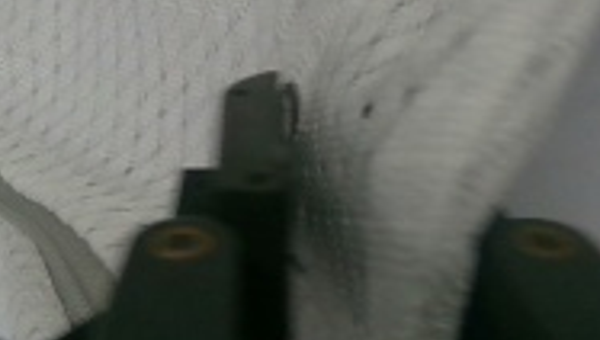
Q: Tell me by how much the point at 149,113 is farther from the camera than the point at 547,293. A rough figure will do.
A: The gap is 8 cm.
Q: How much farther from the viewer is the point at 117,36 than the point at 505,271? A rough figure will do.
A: by 9 cm
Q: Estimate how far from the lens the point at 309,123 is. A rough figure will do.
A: That's 11 cm.
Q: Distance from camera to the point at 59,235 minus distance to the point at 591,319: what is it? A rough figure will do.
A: The point at 59,235 is farther by 8 cm.
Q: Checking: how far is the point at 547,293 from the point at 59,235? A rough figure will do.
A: About 10 cm apart.
